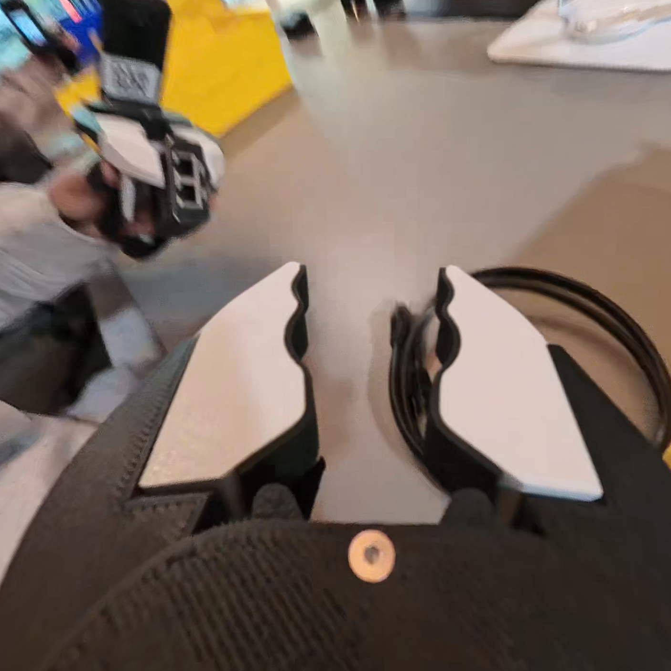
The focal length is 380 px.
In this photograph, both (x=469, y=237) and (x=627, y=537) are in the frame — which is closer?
(x=627, y=537)

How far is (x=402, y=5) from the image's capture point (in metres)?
0.616

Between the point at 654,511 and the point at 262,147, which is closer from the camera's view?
the point at 654,511

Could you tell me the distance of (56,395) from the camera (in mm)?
1510

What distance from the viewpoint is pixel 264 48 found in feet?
1.695

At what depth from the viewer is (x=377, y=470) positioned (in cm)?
21.9

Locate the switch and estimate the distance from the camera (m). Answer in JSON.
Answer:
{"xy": [187, 178], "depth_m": 0.235}

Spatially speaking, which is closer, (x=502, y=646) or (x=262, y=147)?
(x=502, y=646)

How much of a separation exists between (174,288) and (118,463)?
0.334 meters

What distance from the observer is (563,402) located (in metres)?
0.076

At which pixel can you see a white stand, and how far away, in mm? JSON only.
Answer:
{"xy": [625, 29], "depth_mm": 333}

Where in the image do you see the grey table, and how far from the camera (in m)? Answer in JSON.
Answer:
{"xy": [412, 153], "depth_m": 0.363}

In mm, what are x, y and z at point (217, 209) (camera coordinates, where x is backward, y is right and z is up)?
(-437, -131, 148)

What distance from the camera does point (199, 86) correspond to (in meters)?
0.497

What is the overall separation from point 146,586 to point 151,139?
0.333 m

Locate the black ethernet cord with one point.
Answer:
[611, 322]

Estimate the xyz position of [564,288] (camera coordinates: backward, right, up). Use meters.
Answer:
(-0.225, 0.144, 0.031)

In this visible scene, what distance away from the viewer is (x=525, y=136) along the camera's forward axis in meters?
0.318

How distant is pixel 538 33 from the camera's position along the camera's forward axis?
40.0cm

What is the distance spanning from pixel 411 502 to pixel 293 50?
777mm

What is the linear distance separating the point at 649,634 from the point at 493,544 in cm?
1.8
